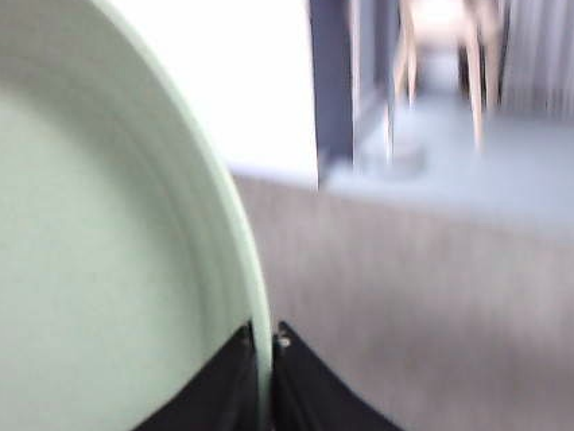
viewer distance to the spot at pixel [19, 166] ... 16 cm
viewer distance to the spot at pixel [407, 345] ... 63 cm
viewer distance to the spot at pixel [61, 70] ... 15 cm
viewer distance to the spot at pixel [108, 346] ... 16 cm
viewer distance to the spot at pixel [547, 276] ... 73 cm
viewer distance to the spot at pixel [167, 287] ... 16 cm
